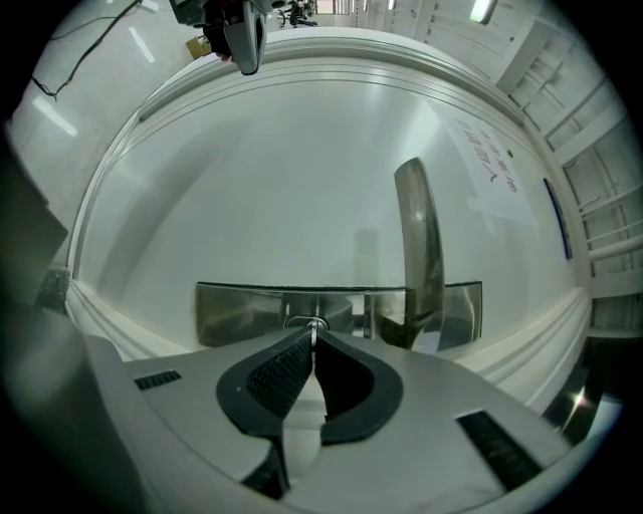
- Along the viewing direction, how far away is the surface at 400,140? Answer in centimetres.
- approx. 17.9 cm
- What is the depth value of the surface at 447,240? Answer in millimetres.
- approx. 147 mm
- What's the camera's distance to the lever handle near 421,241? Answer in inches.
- approx. 3.2 in
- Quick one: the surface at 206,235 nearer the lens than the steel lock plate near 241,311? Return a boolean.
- false
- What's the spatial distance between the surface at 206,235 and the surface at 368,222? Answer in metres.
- approx. 0.188 m
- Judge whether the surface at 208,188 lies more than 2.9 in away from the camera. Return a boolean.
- true
